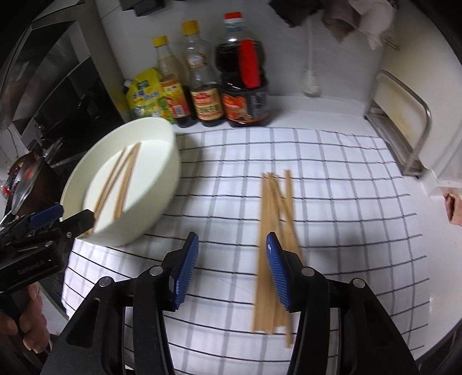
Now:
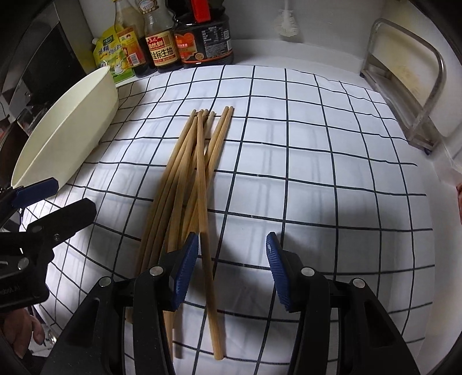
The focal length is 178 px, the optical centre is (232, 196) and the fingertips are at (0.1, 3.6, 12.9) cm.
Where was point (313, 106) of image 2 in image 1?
[340, 164]
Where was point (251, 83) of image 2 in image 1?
[297, 147]
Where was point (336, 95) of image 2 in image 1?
[353, 150]
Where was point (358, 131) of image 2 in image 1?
[369, 179]
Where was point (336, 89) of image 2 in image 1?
[353, 144]
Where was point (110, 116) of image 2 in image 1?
[179, 169]
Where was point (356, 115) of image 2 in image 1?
[368, 165]
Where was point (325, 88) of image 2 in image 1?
[346, 145]
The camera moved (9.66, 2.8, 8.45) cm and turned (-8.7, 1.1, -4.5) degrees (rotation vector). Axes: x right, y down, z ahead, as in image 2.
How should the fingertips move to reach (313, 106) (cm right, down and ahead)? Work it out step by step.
In image 1: (340, 164)
Lens distortion: too large to triangulate
Depth by eye: about 18.5 cm
Right of the camera: about 10.2 cm
Down from the camera: about -11.4 cm
From the fingertips = (right, down, depth) - fingertips = (10.2, -11.4, 18.5) - (0.1, 3.6, 12.9) = (10.1, -15.0, 5.6) cm
Would closing now pinch that exact spot? no
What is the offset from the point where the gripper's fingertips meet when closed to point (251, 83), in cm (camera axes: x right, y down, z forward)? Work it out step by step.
In image 1: (297, 147)
Lens distortion: too large to triangulate
Depth by eye: about 20.7 cm
Right of the camera: about 2.6 cm
Down from the camera: about -15.5 cm
From the fingertips = (right, down, depth) - fingertips = (2.6, -15.5, 20.7) - (0.1, 3.6, 12.9) = (2.5, -19.1, 7.8) cm
Would closing now pinch that exact spot? no
